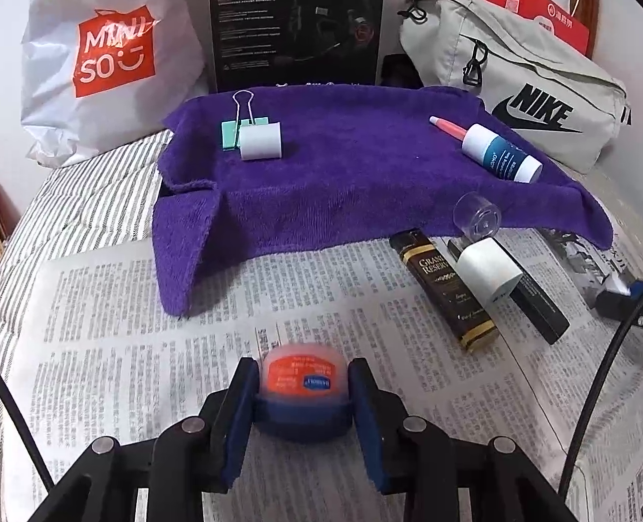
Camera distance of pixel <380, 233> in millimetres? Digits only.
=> 174
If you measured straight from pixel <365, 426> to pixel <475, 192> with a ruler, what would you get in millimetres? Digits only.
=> 148
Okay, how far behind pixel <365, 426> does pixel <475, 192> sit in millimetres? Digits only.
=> 83
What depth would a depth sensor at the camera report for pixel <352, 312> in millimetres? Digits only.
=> 145
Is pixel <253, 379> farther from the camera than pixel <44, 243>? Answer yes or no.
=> no
